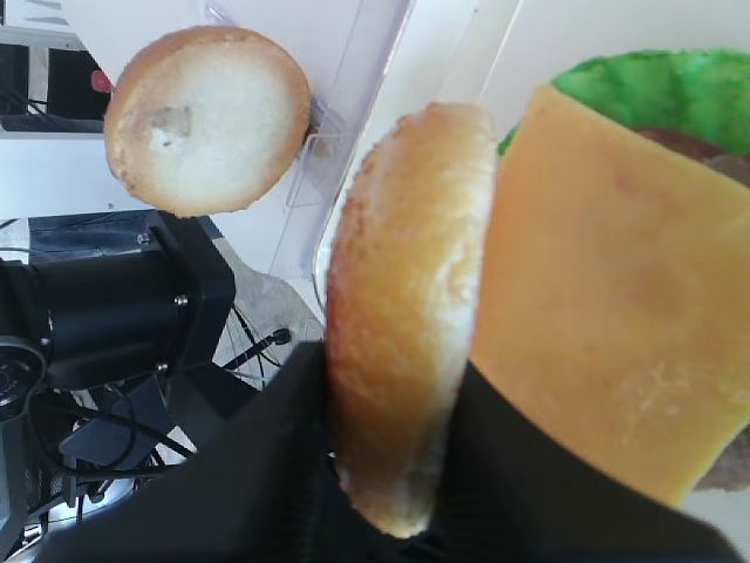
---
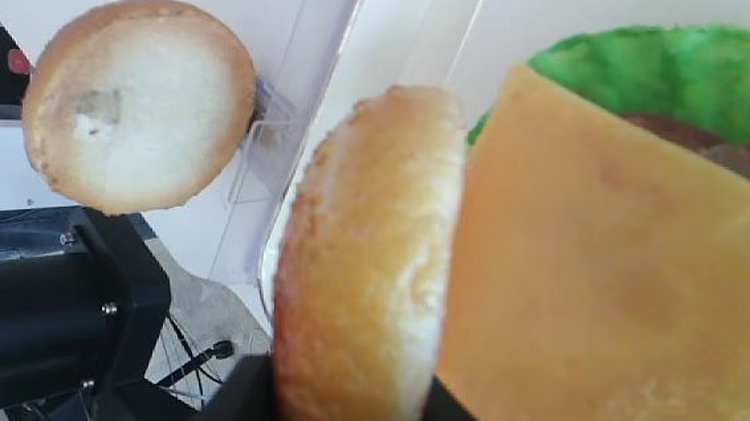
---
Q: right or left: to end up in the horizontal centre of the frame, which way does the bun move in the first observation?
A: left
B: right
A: B
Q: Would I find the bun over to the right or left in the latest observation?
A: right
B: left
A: B
